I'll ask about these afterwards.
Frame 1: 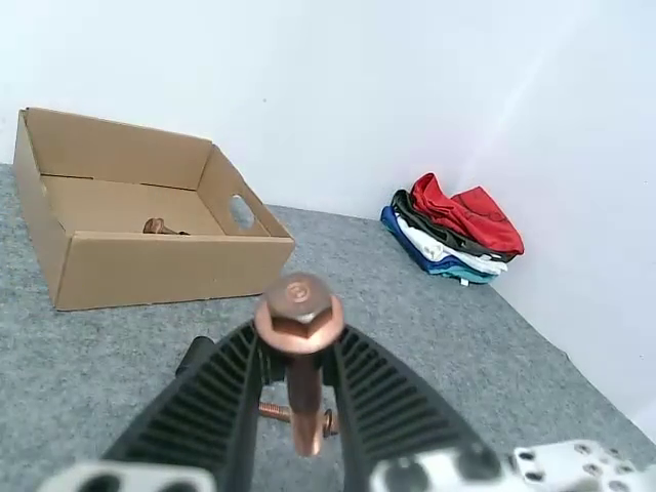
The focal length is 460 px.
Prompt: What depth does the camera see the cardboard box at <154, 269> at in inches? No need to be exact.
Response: Approximately 14 inches.

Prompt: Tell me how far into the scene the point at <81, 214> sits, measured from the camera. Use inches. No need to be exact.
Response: Approximately 17 inches.

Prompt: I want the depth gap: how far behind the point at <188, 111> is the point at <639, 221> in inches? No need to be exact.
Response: Approximately 4 inches.

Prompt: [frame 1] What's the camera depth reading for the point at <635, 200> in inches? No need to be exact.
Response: Approximately 24 inches.

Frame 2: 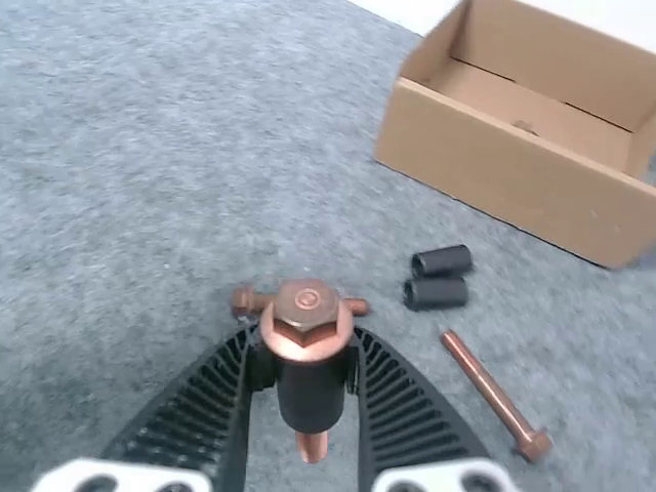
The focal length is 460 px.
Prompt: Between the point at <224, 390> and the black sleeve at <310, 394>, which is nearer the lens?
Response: The point at <224, 390>.

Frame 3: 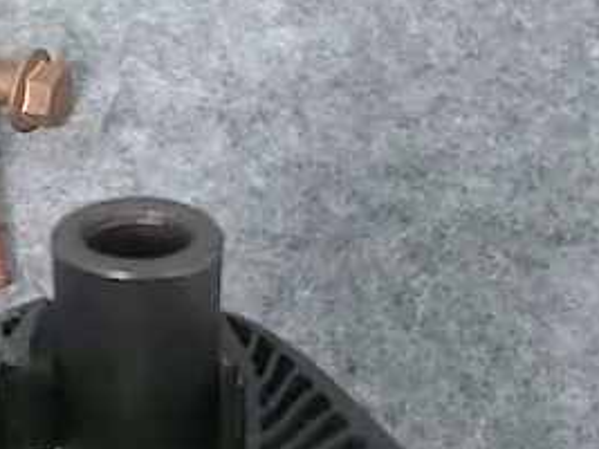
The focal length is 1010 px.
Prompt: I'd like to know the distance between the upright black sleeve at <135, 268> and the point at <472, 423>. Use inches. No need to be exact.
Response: Approximately 5 inches.

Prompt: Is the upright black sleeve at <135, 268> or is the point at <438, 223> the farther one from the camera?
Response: The point at <438, 223>.

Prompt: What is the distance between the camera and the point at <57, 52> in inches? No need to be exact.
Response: Approximately 10 inches.

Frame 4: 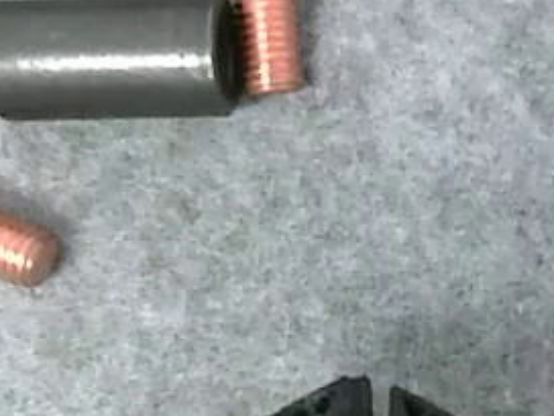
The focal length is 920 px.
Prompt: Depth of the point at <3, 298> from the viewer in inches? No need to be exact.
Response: Approximately 6 inches.

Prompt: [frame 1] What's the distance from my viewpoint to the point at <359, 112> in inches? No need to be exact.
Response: Approximately 24 inches.

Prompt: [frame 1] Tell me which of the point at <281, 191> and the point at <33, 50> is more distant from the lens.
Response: The point at <281, 191>.

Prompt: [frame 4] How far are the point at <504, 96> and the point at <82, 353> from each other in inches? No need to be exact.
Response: Approximately 3 inches.

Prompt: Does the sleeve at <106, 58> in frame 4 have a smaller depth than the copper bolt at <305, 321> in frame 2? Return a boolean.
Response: False

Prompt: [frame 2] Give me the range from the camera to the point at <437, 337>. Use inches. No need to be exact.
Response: Approximately 10 inches.

